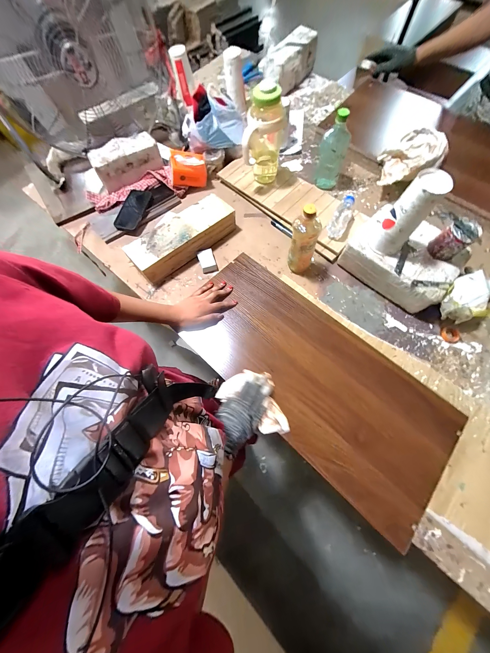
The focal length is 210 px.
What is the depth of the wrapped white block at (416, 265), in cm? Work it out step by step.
Edges: (356, 230), (447, 291)
Physical span ≈ 30.8 cm
Apparent span = √((447 − 356)² + (291 − 230)²) = 110 px
Depth = focal length × physical span ÷ apparent span = 210 × 30.8 ÷ 110 = 58.8 cm
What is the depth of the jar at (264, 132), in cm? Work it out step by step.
Edges: (273, 80), (254, 180)
Physical span ≈ 30.9 cm
Apparent span = √((273 − 254)² + (180 − 80)²) = 102 px
Depth = focal length × physical span ÷ apparent span = 210 × 30.9 ÷ 102 = 63.6 cm
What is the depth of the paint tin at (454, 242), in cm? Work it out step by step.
Edges: (434, 259), (474, 221)
Physical span ≈ 13.3 cm
Apparent span = √((474 − 434)² + (259 − 221)²) = 55 px
Depth = focal length × physical span ÷ apparent span = 210 × 13.3 ÷ 55 = 50.8 cm
